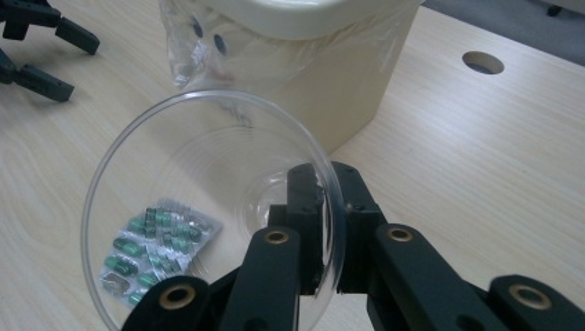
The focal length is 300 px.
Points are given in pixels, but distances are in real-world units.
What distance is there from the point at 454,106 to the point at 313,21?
0.24 m

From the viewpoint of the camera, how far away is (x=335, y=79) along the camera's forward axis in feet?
0.62

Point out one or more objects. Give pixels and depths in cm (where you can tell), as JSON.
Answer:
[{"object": "blister pack", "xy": [155, 251]}, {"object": "thin clear liner", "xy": [189, 47]}, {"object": "cream bin", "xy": [324, 62], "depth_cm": 17.0}, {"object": "clear plastic cup", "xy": [199, 179]}]

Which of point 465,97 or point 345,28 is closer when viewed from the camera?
point 345,28

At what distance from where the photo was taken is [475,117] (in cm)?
30.8

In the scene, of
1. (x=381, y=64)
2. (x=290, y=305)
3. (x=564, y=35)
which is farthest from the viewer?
(x=564, y=35)

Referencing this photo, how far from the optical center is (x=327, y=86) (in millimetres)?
191

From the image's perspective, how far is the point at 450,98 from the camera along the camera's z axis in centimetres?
32.4

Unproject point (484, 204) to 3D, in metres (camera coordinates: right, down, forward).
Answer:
(0.159, 0.033, 0.246)

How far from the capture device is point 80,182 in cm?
24.7

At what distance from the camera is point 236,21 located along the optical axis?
0.16m

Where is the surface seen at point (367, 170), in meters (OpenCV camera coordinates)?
(0.066, 0.004, 0.263)

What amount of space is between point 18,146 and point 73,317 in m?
0.17

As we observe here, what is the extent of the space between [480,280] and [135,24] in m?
0.47

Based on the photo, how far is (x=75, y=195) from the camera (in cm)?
24.0

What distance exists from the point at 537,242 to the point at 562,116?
0.558 ft

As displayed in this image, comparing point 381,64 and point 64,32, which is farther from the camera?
point 64,32

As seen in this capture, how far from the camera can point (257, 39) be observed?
15.3 centimetres
